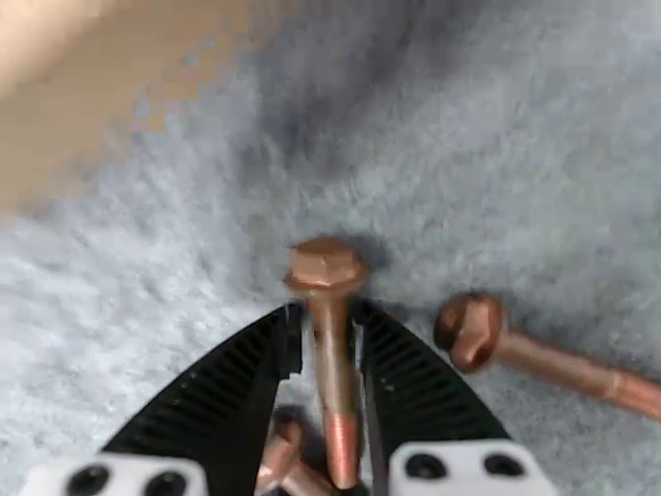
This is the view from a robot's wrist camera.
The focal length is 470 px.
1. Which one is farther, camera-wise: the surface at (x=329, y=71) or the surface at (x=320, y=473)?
The surface at (x=320, y=473).
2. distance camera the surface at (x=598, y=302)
12.5 cm.
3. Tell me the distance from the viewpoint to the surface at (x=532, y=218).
11.9 cm.
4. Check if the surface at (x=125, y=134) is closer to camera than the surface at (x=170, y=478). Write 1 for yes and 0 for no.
0
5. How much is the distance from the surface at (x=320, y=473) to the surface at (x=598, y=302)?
9.3 cm.
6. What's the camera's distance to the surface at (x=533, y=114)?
11.2 cm.
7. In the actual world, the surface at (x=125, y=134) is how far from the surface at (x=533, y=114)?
9.9 cm.
